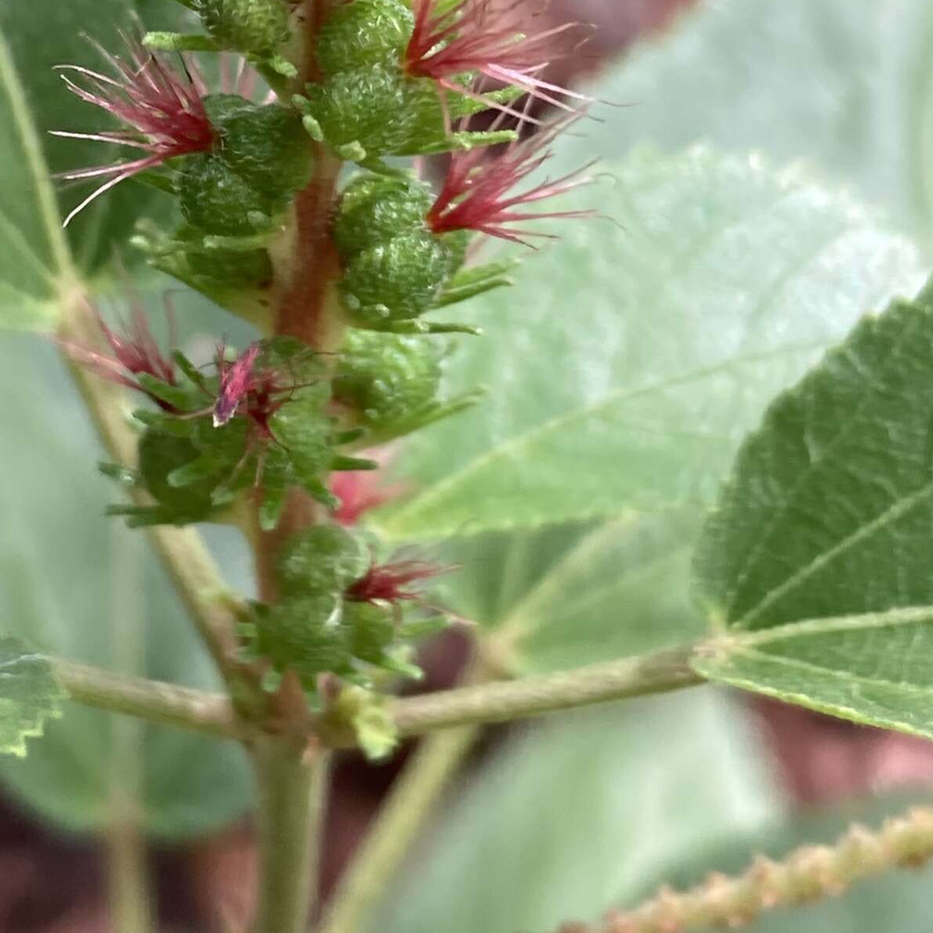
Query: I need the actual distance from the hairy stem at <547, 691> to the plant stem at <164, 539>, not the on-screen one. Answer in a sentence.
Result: They're about 12mm apart.
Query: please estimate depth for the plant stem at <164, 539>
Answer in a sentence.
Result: It's about 68mm away.
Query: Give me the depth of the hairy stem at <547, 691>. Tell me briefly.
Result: 66mm from the camera.
